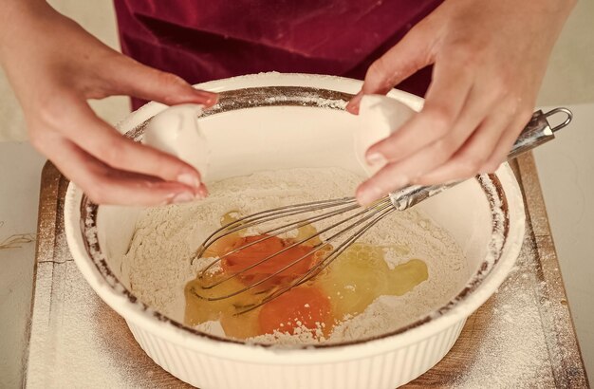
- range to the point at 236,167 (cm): 74.7
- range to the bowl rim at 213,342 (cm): 58.9
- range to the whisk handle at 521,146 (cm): 63.0
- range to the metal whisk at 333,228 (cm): 71.8
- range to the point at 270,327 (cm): 65.9
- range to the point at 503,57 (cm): 57.6
